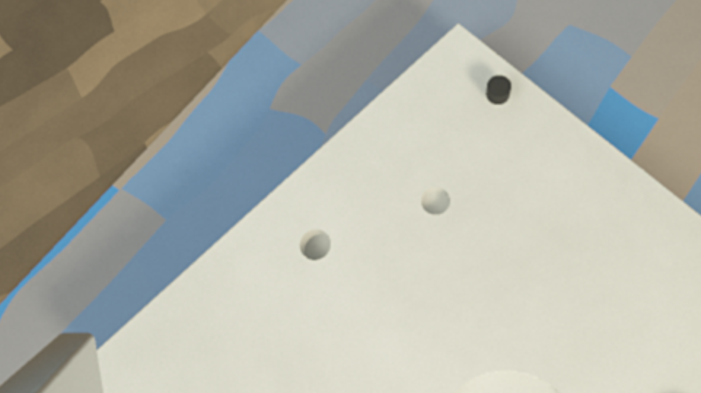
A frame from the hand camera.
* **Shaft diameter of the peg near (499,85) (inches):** 0.4
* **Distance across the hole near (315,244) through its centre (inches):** 0.5
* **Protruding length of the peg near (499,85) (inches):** 0.3
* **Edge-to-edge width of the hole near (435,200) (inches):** 0.4
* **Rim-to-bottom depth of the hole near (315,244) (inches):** 0.3
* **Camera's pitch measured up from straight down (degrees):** 20
